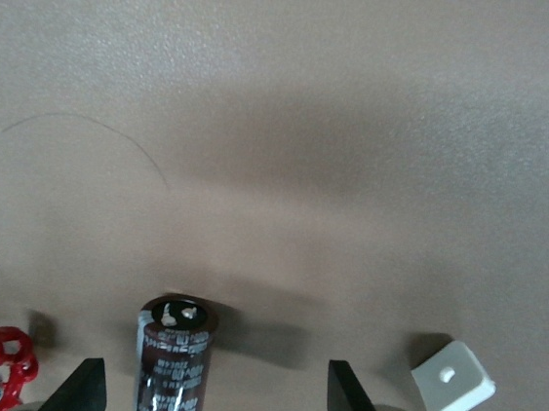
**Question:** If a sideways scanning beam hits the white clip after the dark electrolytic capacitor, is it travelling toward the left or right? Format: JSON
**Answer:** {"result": "right"}

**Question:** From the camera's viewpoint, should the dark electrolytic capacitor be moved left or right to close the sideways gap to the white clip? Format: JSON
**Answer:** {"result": "right"}

